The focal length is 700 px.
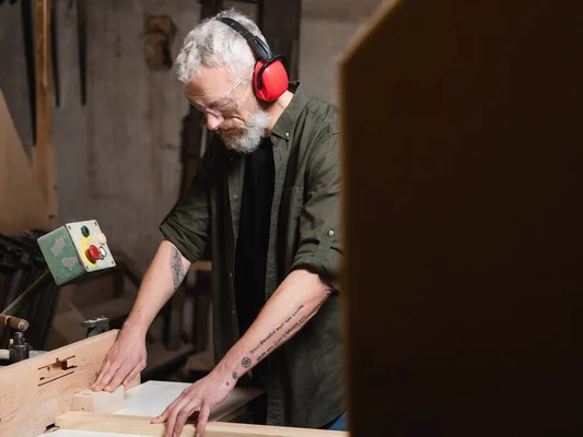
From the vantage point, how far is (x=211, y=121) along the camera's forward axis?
194 centimetres

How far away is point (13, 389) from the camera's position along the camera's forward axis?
1.34 metres

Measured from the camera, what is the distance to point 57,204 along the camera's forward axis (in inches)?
169

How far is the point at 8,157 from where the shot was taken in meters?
3.62

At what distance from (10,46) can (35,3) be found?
310mm

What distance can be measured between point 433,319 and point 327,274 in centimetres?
125

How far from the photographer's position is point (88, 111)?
14.1 ft

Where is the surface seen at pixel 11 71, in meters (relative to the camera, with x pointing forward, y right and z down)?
(3.81, -1.50, -0.79)

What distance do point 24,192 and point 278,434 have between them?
116 inches

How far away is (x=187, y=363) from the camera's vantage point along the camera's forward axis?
13.5ft

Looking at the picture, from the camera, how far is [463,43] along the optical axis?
0.31m

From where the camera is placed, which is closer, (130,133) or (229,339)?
(229,339)

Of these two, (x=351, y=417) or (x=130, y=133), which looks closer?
(x=351, y=417)

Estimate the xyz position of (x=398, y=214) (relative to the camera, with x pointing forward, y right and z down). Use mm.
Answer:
(333, 51, -2)

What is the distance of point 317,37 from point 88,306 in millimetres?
2046

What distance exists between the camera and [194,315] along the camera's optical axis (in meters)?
4.22

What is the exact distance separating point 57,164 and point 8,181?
2.34ft

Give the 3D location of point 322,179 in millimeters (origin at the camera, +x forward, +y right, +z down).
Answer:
(1713, 75, -94)

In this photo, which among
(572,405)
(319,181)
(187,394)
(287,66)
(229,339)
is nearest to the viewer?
(572,405)

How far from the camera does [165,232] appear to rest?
2.09m

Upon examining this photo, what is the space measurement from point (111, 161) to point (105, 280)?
0.73 metres

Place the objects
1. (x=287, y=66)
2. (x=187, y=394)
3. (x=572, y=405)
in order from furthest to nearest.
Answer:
1. (x=287, y=66)
2. (x=187, y=394)
3. (x=572, y=405)

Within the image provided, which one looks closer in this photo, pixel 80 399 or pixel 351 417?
pixel 351 417
